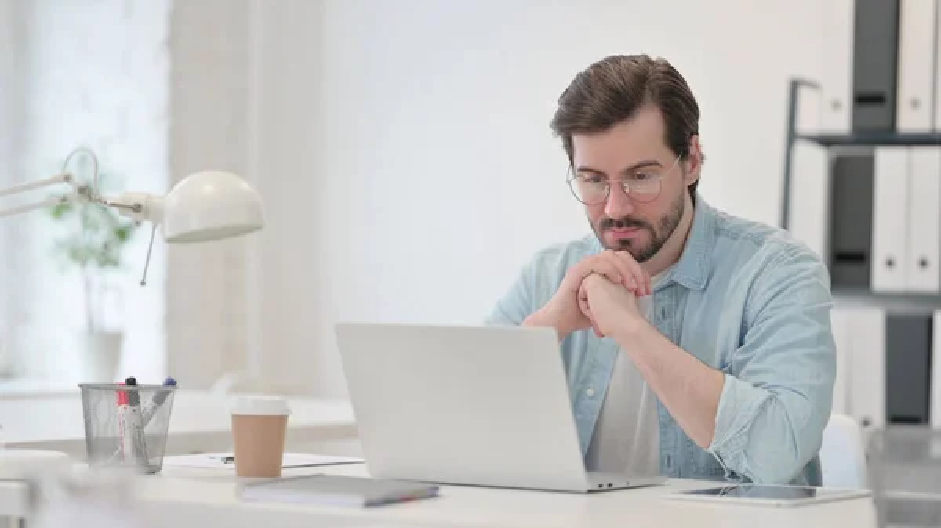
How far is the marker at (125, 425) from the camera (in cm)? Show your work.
Opposite edges: (123, 389), (128, 462)
Physical size across the line of sight ≈ 8.4 cm
Size in the image = √((128 - 123)² + (462 - 389)²) = 73 px
Focal length ≈ 1380 px
Distance = focal length × physical size / size in the image = 1380 × 8.4 / 73 = 158.8 cm
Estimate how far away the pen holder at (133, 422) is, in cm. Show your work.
Opposite edges: (79, 387), (176, 388)
Physical size across the line of sight ≈ 11.1 cm
Size in the image = √((176 - 79)² + (388 - 387)²) = 97 px
Distance = focal length × physical size / size in the image = 1380 × 11.1 / 97 = 157.9 cm
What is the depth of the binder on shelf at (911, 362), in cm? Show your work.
Opposite edges: (908, 314), (908, 423)
Physical size across the line of sight ≈ 23.9 cm
Size in the image = 423 - 314 = 109 px
Distance = focal length × physical size / size in the image = 1380 × 23.9 / 109 = 302.6 cm
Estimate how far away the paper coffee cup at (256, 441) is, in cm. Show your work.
Opposite edges: (259, 396), (259, 478)
Physical size across the line of sight ≈ 9.3 cm
Size in the image = 478 - 396 = 82 px
Distance = focal length × physical size / size in the image = 1380 × 9.3 / 82 = 156.5 cm
